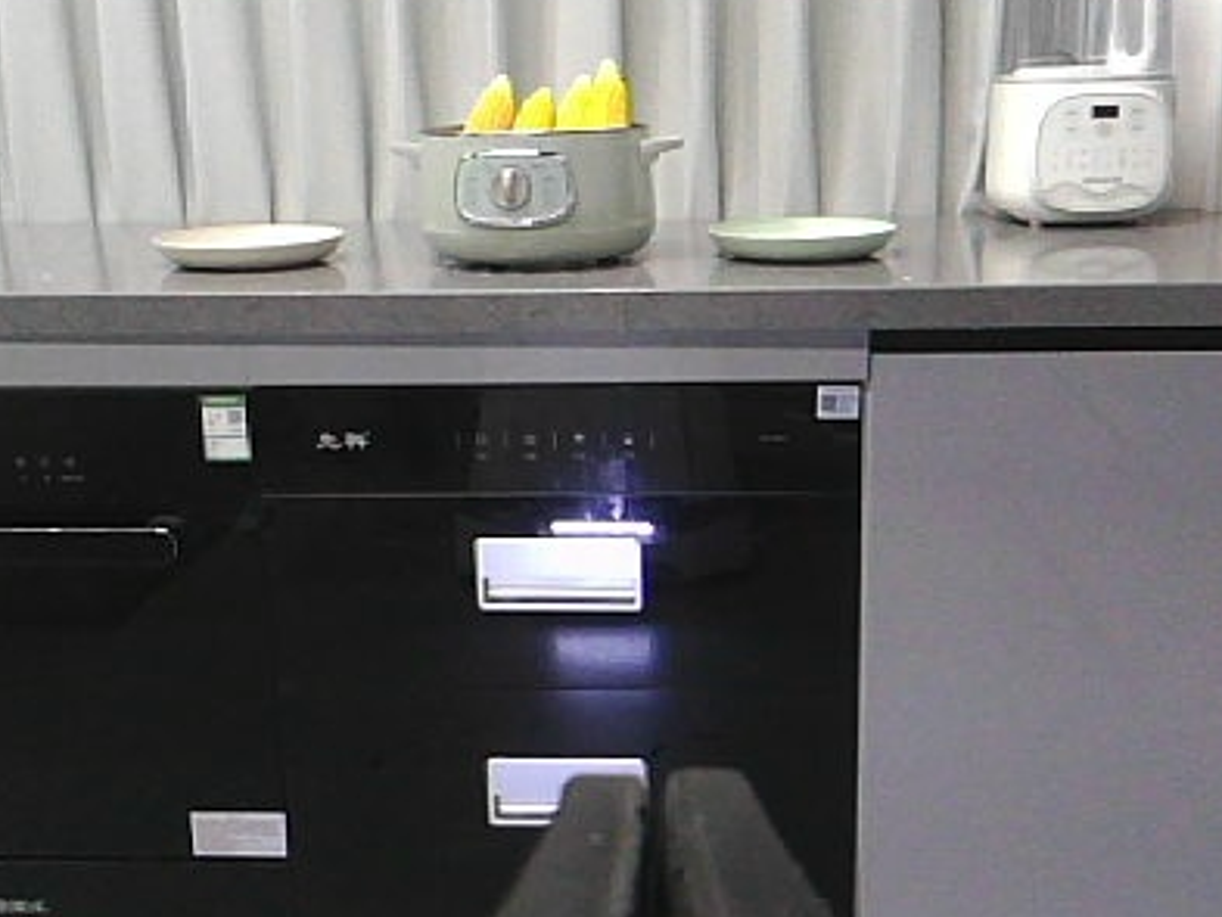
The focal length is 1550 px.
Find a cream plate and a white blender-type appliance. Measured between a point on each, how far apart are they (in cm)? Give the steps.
Cream plate: at (206, 240), depth ~ 163.8 cm
White blender-type appliance: at (1077, 153), depth ~ 174.9 cm
Gap in the image plane ~ 95.4 cm
Depth gap = 174.9 - 163.8 = 11.1 cm
Straight-line distance = sqrt(gap in the image plane**2 + depth gap**2) = sqrt(95.4**2 + 11.1**2) = 96.0 cm
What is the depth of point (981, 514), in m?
1.450
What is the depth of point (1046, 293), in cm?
138.7
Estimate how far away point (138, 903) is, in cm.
168.4
